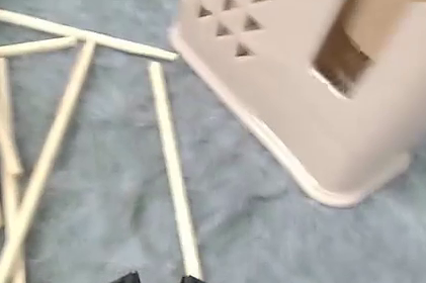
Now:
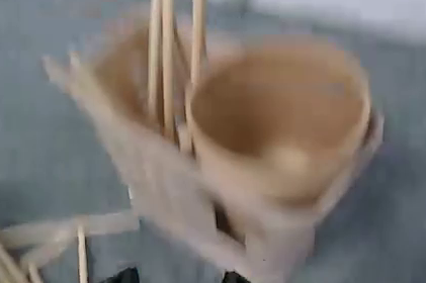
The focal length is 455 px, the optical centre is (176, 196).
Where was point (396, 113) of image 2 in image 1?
out of view
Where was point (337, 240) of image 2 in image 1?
out of view
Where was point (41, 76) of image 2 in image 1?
out of view
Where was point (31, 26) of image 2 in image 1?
out of view
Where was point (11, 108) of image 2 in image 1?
out of view
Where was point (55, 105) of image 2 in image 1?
out of view
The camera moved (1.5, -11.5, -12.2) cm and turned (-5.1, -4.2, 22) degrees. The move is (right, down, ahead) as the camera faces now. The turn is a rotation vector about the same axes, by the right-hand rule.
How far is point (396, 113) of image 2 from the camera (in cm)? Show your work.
Match in image 1: out of view, so can't triangulate
Depth by eye ~ 38.0 cm
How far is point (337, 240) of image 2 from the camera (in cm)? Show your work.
Match in image 1: out of view, so can't triangulate
Depth by eye ~ 34.1 cm
